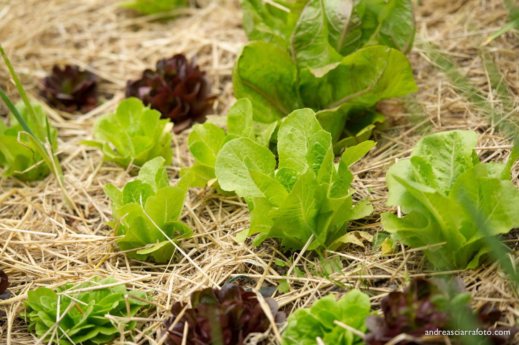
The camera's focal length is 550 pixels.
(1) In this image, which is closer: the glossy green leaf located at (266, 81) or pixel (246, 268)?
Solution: pixel (246, 268)
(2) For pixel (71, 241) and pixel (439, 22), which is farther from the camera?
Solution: pixel (439, 22)
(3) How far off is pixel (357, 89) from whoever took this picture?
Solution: 84.6 centimetres
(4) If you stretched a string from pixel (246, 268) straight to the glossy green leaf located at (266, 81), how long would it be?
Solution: 32.2 centimetres
